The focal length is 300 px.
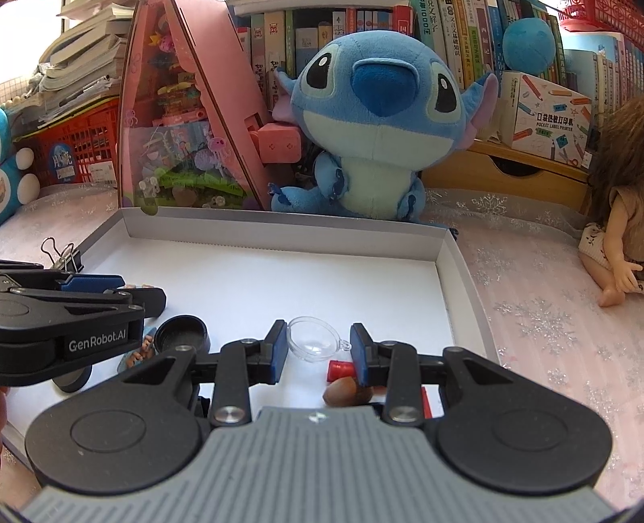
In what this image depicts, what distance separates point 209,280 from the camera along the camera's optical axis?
0.216 meters

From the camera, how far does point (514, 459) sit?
3.6 cm

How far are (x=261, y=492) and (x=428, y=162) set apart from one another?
0.800 ft

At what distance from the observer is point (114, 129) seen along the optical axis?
0.321 metres

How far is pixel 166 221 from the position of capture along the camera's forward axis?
0.248m

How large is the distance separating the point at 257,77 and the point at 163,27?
0.154 metres

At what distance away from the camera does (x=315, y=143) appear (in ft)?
0.806

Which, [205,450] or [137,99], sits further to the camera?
[137,99]

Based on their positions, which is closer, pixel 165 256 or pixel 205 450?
pixel 205 450

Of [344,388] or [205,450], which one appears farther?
[344,388]

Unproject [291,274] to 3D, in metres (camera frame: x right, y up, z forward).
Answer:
(-0.020, -0.014, 0.222)

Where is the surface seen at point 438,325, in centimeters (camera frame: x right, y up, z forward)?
(7.9, -4.6, 18.3)

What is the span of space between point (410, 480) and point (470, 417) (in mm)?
21

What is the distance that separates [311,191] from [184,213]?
115mm

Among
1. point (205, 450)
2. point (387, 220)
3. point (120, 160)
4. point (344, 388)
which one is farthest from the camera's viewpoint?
point (120, 160)

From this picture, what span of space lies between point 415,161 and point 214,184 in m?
0.180

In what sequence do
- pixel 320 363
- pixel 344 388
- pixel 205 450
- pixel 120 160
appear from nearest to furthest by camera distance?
pixel 205 450 < pixel 344 388 < pixel 320 363 < pixel 120 160

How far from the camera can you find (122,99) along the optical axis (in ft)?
0.692

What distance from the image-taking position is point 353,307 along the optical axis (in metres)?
0.198

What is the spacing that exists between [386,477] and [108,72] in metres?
0.466

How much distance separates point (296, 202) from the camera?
0.238 m

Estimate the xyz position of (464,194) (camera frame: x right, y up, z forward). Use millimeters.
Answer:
(165, 69, 306)

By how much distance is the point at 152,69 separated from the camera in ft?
0.672
